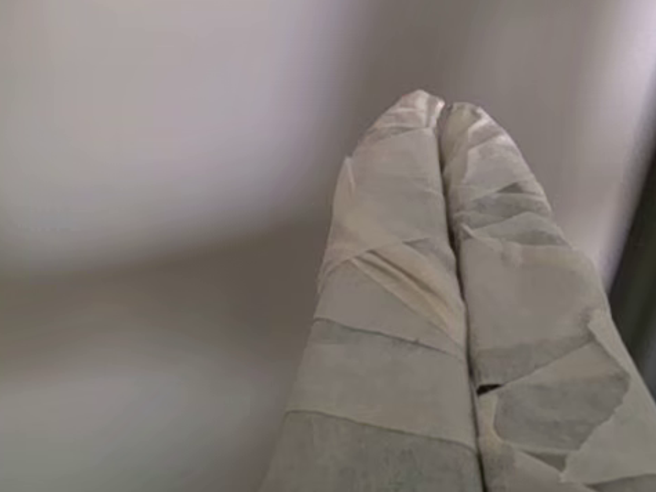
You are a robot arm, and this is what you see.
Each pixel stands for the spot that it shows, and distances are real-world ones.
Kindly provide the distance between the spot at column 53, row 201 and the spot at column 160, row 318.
13.9 cm.
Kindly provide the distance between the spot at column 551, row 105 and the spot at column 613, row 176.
11.5 cm.
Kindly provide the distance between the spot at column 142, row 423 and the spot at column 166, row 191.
24.8 cm.
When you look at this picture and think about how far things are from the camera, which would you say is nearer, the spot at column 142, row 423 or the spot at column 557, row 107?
The spot at column 557, row 107.
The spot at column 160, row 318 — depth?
62.3 cm.
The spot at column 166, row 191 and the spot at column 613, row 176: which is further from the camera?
The spot at column 613, row 176.
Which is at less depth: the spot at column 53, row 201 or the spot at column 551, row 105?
The spot at column 53, row 201.
